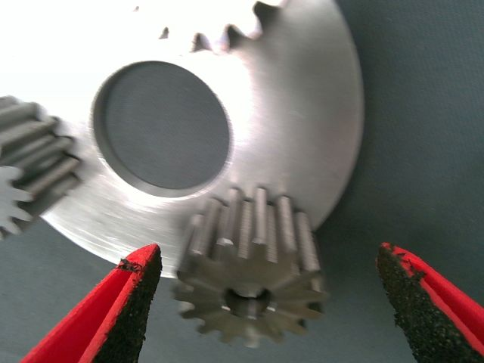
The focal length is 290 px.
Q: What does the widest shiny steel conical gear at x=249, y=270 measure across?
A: 4 cm
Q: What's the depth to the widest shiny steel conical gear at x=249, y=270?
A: 9 cm
